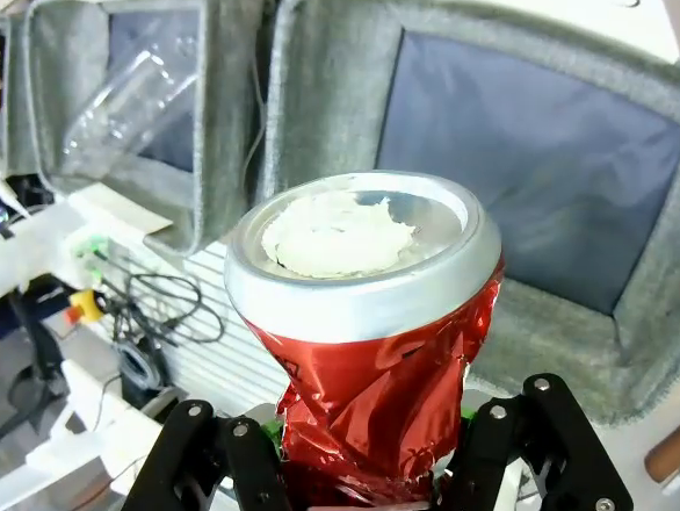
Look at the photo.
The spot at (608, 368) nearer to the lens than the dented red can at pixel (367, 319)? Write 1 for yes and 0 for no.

0

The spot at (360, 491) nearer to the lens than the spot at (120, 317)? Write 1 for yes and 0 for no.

1

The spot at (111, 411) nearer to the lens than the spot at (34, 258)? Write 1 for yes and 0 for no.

0

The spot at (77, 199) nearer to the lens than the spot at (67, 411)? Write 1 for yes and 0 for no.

1

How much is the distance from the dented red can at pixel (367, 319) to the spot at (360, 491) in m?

0.045m

